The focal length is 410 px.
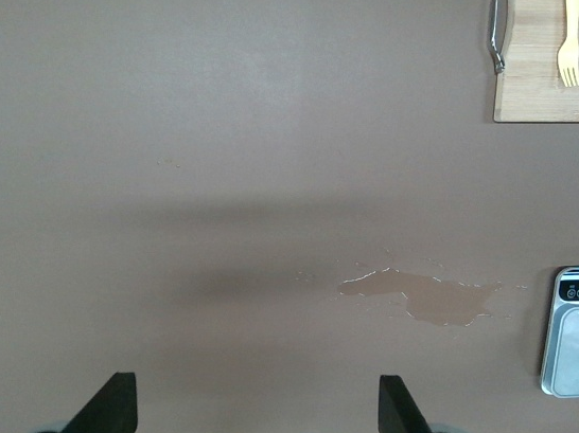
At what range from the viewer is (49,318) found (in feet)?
1.752

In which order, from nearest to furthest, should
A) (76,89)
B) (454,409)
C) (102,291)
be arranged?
(76,89) < (102,291) < (454,409)

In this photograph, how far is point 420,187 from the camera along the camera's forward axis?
54.5 cm

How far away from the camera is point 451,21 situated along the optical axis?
0.505 meters

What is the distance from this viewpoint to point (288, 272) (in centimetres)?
55.2

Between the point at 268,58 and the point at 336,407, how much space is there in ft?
1.621

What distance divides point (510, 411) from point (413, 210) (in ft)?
1.221

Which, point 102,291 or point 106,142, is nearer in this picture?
point 106,142

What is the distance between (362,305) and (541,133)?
0.330 metres

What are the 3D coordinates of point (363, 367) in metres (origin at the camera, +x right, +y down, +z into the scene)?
(0.107, 0.221, 0.593)

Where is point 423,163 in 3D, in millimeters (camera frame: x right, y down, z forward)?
(175, -69, 539)

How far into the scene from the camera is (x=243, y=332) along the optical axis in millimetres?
564

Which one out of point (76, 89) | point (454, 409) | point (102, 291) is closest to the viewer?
point (76, 89)

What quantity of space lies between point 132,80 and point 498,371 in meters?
0.653

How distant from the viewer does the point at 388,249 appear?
55.9 cm

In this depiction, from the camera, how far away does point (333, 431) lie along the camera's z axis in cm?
61.0

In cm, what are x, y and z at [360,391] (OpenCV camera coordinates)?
(10.4, 25.9, 60.0)

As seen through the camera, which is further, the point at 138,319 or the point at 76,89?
the point at 138,319

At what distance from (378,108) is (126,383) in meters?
0.457

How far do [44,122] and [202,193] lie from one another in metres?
0.202

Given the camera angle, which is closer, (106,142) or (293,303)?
(106,142)

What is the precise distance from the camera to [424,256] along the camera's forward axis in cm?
56.6

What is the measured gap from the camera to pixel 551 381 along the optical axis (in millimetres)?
593
